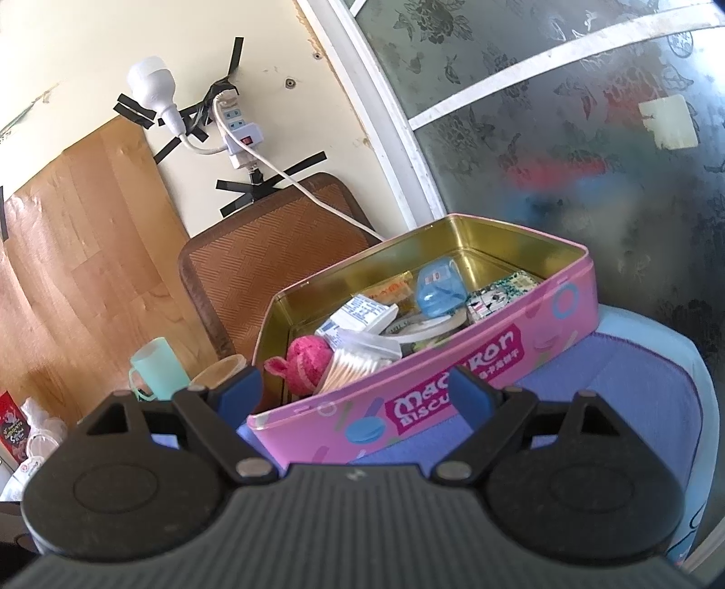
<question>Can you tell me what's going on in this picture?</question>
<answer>A black gripper is in front of an open pink tin full of small odds and ends, with a mug to the left and a power strip taped to the wall behind.</answer>
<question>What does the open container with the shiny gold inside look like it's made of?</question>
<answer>It looks like it's made of thin metal.</answer>
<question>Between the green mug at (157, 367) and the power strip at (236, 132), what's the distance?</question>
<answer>41.6 cm</answer>
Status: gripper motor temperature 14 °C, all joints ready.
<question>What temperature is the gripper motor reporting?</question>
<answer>14 °C</answer>
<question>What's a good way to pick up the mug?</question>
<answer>By its handle, keeping it upright.</answer>
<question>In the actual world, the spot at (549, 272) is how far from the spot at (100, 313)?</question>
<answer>72.6 cm</answer>
